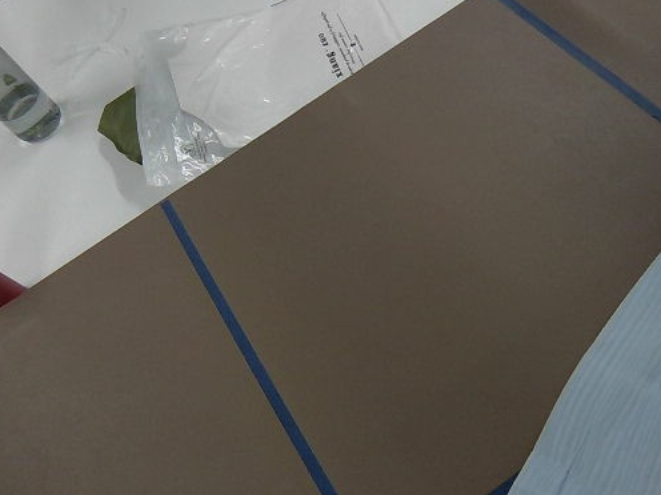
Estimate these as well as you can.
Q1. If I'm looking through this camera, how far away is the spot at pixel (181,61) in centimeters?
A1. 81.2

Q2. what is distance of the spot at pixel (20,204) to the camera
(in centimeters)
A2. 81.6

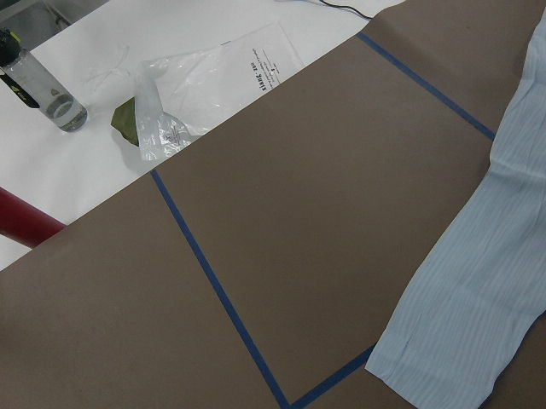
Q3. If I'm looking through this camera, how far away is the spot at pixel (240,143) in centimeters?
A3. 60.1

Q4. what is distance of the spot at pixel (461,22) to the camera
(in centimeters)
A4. 60.6

